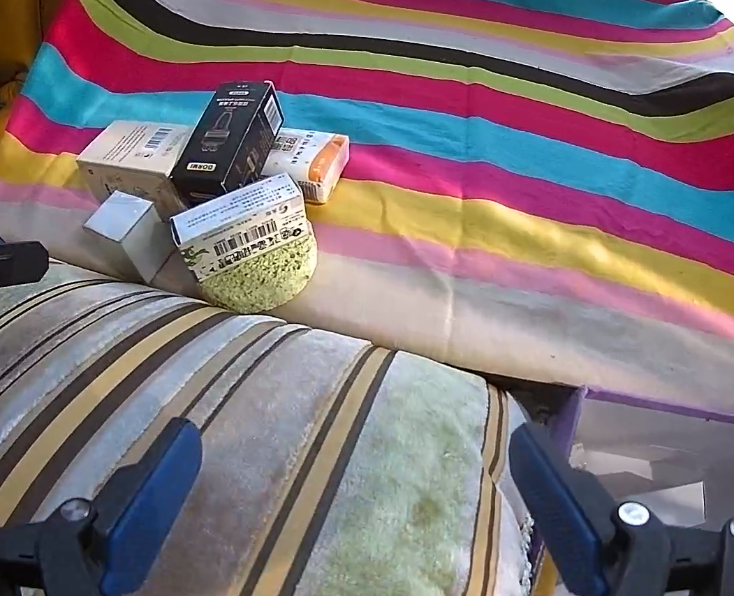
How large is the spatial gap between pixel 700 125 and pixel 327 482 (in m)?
0.503

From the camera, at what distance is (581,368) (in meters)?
0.226

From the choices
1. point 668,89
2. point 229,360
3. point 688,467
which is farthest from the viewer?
point 668,89

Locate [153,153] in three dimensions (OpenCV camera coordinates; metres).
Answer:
(-0.140, -0.096, 0.248)

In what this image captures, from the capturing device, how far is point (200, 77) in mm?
396

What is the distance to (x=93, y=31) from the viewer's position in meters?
0.361

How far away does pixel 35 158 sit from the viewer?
1.093 ft

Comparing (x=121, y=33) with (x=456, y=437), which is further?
(x=121, y=33)

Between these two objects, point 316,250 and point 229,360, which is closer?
point 229,360

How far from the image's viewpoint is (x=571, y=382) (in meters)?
0.223

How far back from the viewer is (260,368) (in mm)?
164

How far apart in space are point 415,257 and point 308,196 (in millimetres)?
82

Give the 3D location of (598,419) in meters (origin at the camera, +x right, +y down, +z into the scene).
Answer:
(0.151, 0.078, 0.243)

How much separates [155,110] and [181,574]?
0.412 m

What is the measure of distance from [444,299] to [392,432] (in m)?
0.114

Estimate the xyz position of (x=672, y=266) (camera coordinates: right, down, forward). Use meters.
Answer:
(0.235, -0.025, 0.269)

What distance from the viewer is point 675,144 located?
13.92 inches

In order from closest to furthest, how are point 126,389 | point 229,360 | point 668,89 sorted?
point 126,389, point 229,360, point 668,89

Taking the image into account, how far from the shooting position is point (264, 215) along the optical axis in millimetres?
224

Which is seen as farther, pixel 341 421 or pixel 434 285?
pixel 434 285

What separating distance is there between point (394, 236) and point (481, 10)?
451mm

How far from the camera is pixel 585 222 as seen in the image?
287 millimetres

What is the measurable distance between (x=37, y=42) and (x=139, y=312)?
0.535 m
